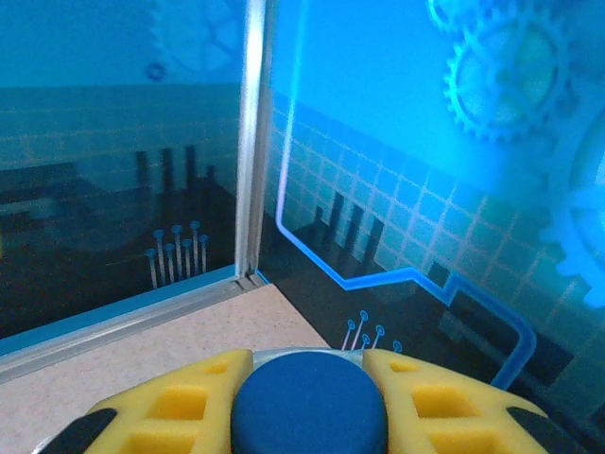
Guess how far the spot at (x=253, y=164) is from the lens. about 28.8 inches
Next: depth of the spot at (x=198, y=61) minus depth of the spot at (x=477, y=63). about 8.5 inches
Tell me the distance from the camera to the spot at (x=440, y=27). about 15.6 inches
